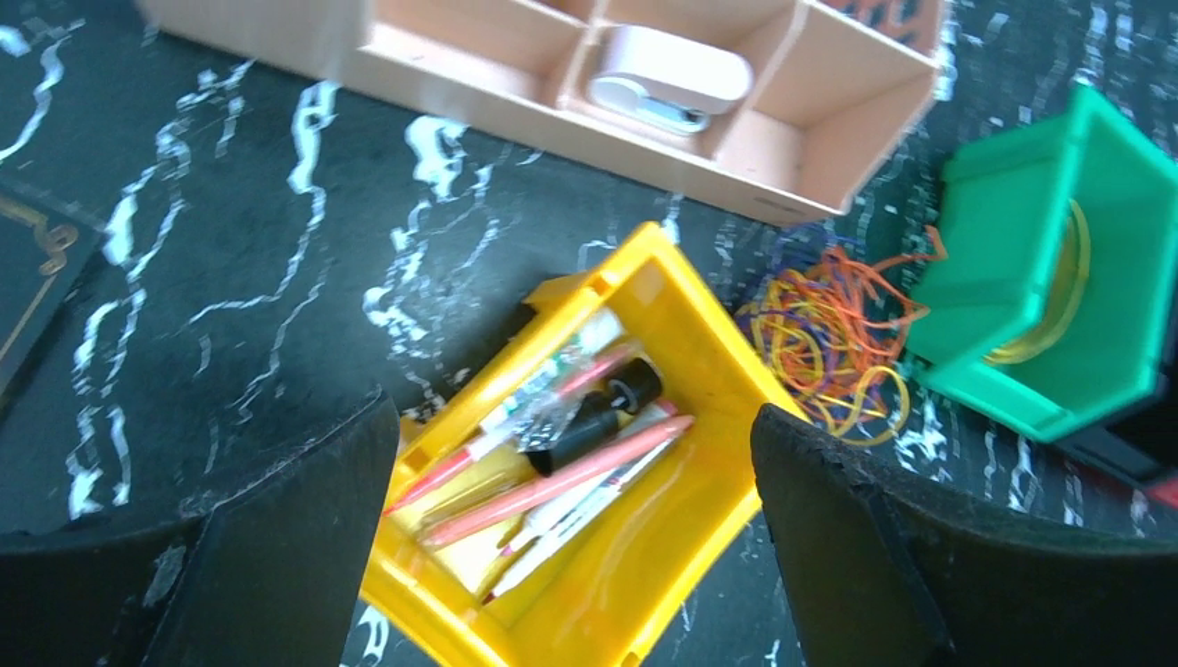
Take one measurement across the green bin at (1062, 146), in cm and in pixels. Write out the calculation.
Real span ≈ 20.4 cm
Opposite edges: (1017, 431), (1083, 87)
Span in the image = √((1083 − 1017)² + (431 − 87)²) = 350 px
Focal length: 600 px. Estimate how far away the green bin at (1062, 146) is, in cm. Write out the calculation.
Distance = focal length × real span / span in the image = 600 × 20.4 / 350 = 35.0 cm
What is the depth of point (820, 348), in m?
0.299
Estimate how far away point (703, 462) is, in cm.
28.5
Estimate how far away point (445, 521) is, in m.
0.268
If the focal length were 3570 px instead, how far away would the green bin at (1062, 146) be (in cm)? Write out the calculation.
Distance = focal length × real span / span in the image = 3570 × 20.4 / 350 = 208.1 cm
